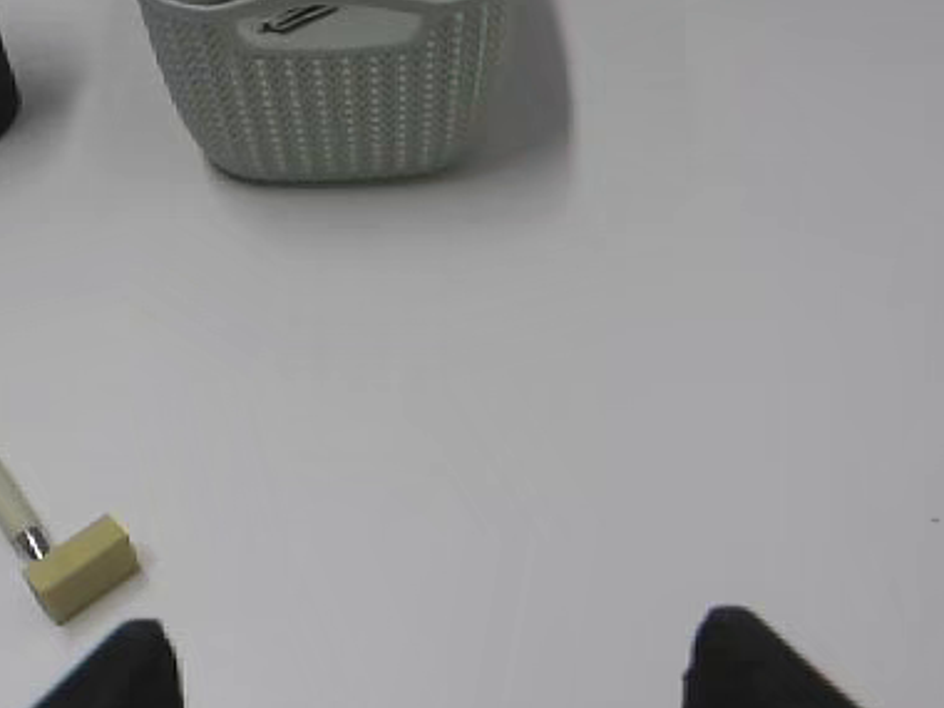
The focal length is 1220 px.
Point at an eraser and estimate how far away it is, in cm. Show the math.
Location: (80, 567)
Edge pixels: (37, 600), (127, 538)
Size in pixels = √((127 − 37)² + (600 − 538)²) = 109 px
Actual size ≈ 3.2 cm
Depth = focal length × actual size ÷ size in pixels = 1220 × 3.2 ÷ 109 = 35.8 cm
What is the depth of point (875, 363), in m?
0.45
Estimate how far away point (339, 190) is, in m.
0.50
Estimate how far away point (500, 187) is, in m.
0.50
